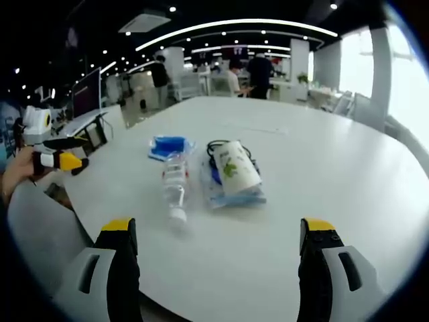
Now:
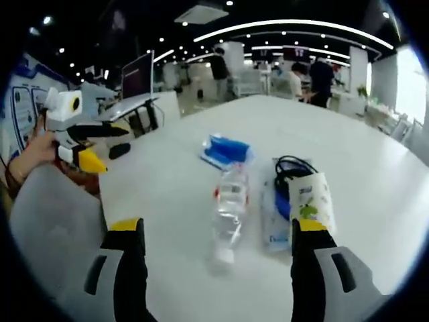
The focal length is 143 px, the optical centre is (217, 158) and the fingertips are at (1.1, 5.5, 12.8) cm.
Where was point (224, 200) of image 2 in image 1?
[169, 177]
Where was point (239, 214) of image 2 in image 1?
[181, 183]
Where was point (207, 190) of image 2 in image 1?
[157, 179]
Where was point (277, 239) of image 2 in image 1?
[215, 197]
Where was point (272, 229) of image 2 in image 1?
[211, 193]
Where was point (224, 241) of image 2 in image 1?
[173, 204]
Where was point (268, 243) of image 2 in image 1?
[209, 202]
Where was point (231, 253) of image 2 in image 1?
[182, 212]
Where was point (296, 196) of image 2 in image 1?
[219, 160]
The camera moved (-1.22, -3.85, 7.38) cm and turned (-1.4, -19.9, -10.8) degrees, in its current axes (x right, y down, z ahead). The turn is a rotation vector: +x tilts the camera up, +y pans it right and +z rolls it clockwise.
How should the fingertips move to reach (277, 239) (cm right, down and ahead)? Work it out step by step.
In image 1: (215, 197)
Lens distortion: too large to triangulate
Depth: about 15.7 cm
Right of the camera: about 8.0 cm
Down from the camera: about 10.9 cm
Offset = (right, down, depth) - fingertips = (8.0, 10.9, 15.7) - (1.1, 5.5, 12.8) = (6.9, 5.4, 2.9) cm
Between the fingers? no
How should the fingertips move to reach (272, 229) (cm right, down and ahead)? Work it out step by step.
In image 1: (211, 193)
Lens distortion: too large to triangulate
Depth: about 18.0 cm
Right of the camera: about 8.1 cm
Down from the camera: about 10.5 cm
Offset = (right, down, depth) - fingertips = (8.1, 10.5, 18.0) - (1.1, 5.5, 12.8) = (7.0, 5.0, 5.2) cm
Between the fingers? no
